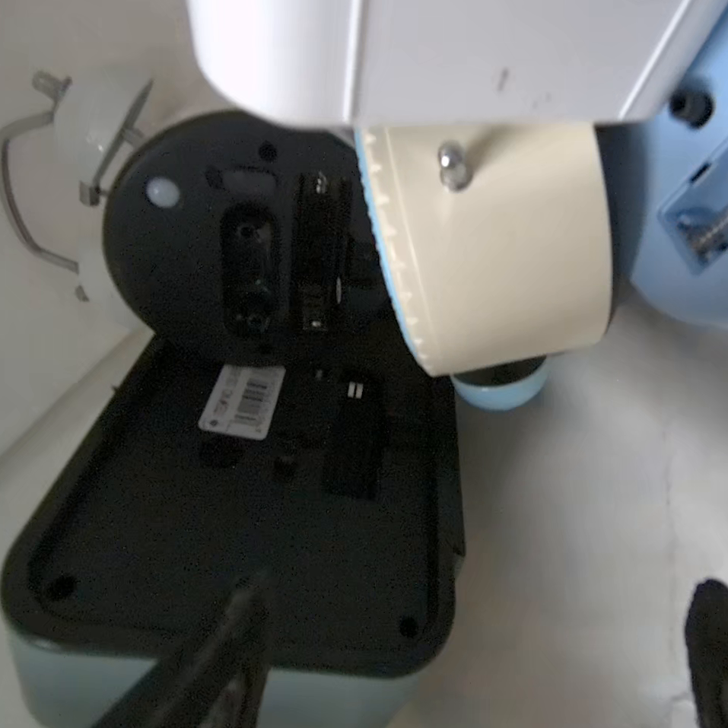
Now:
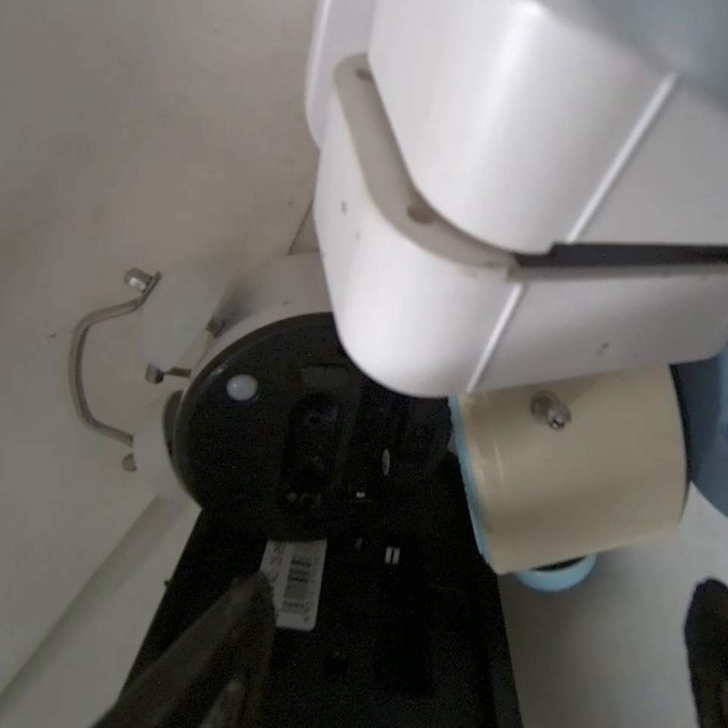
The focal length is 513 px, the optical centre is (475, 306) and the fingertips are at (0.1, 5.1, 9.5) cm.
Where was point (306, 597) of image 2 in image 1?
[260, 413]
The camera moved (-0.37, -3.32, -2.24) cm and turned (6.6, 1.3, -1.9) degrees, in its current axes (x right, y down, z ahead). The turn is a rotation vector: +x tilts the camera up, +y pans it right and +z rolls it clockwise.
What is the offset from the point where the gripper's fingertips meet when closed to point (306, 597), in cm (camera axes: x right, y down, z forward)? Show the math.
Match in image 1: (260, 413)
Lens distortion: small, but non-square pixels can throw off triangulation
Depth by eye ~ 14.1 cm
Right of the camera ~ -4.6 cm
Down from the camera ~ 7.5 cm
Offset = (right, down, depth) - fingertips = (-4.6, 7.5, 14.1) - (0.1, 5.1, 9.5) = (-4.7, 2.4, 4.6) cm
Between the fingers? no
